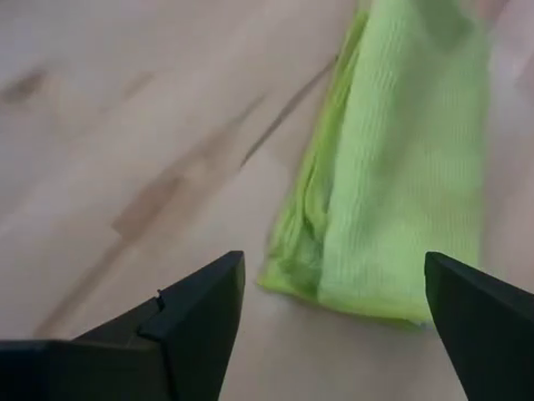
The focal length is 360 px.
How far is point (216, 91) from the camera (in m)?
0.16
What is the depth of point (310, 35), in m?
0.18
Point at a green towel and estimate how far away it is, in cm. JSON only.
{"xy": [384, 204], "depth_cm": 13.6}
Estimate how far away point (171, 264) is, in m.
0.14
